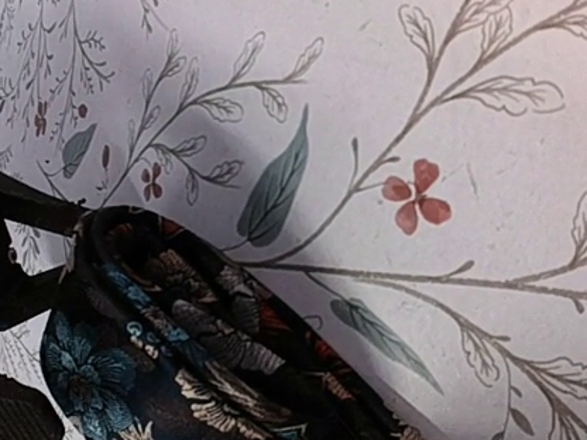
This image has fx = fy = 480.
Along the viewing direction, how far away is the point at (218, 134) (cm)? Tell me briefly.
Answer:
From where the picture was taken, the point at (218, 134) is about 12.6 cm away.
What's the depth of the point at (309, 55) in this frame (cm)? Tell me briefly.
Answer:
In camera coordinates, the point at (309, 55) has a depth of 10.7 cm.
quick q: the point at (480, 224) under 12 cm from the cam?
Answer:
yes
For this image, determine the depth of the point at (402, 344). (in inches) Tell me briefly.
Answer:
The point at (402, 344) has a depth from the camera of 3.6 in.
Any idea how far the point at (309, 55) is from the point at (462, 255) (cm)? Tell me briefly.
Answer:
The distance separating the point at (309, 55) and the point at (462, 255) is roughly 5.7 cm.
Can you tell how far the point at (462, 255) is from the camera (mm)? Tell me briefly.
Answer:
From where the picture was taken, the point at (462, 255) is about 84 mm away.
